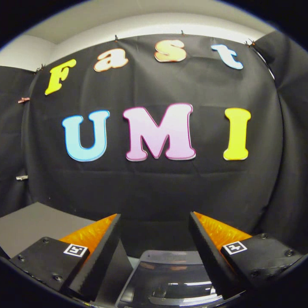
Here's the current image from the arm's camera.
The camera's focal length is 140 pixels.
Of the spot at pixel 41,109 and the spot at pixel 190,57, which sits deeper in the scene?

The spot at pixel 41,109.

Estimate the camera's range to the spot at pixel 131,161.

Roughly 719 millimetres.

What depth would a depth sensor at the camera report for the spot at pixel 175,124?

Roughly 676 millimetres.

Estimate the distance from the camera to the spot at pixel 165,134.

Roughly 686 millimetres.

